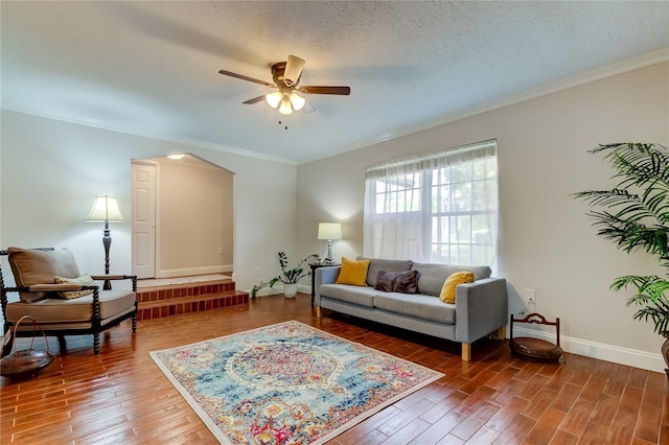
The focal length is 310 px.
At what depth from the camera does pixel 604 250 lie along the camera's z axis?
276cm

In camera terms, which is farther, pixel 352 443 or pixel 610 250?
pixel 610 250

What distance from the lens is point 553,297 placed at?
10.00 feet

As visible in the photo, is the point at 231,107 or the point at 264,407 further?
the point at 231,107

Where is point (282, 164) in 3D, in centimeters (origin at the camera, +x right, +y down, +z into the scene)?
(-101, -114, 608)

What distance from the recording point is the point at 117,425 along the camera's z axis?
1.81 m

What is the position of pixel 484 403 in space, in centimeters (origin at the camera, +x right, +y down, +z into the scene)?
(100, 121, 207)

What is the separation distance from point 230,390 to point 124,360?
1230 mm

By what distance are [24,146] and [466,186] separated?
17.1 feet

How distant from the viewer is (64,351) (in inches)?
116

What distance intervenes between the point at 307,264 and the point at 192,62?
13.3 feet

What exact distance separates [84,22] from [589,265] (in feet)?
14.7

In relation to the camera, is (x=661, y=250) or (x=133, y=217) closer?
(x=661, y=250)

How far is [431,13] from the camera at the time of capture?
2027mm

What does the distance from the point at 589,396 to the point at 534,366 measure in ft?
1.68

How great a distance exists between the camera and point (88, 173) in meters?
4.04

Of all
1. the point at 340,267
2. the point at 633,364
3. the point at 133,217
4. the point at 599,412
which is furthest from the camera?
the point at 133,217

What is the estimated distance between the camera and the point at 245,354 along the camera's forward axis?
9.43 feet

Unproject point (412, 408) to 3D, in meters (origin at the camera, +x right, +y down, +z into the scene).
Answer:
(0.50, 1.21, 2.01)

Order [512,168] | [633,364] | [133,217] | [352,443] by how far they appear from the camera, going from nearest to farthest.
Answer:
[352,443]
[633,364]
[512,168]
[133,217]

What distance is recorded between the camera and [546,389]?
7.41 ft

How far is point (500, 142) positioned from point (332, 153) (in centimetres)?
278

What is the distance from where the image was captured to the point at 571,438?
67.4 inches
